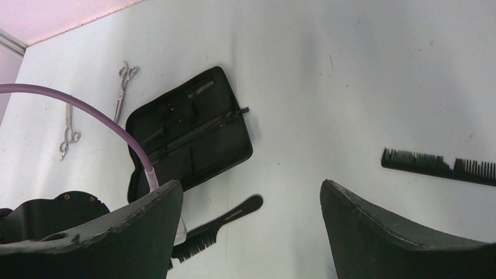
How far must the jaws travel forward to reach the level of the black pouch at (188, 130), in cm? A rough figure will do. 26cm
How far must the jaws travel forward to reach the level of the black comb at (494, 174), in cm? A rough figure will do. 10cm
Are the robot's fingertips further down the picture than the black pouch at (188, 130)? yes
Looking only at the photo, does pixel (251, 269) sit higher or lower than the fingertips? lower
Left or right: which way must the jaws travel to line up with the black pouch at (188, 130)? left
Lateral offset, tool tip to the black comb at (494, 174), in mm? right: 282mm
